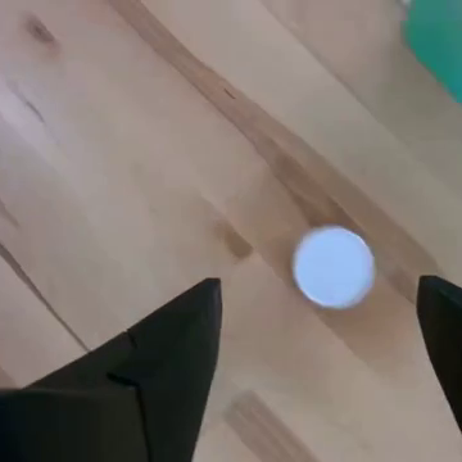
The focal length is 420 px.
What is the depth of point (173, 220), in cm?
19.6
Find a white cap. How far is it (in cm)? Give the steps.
Position in the image: (334, 262)
Opposite edges: (297, 249), (371, 286)
Size in the image = sqrt((371 - 297)**2 + (286 - 249)**2) = 83 px
Real size ~ 2.7 cm
Distance = focal length * real size / size in the image = 420 * 2.7 / 83 = 13.7 cm
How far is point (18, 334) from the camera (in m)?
0.19
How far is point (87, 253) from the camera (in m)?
0.19
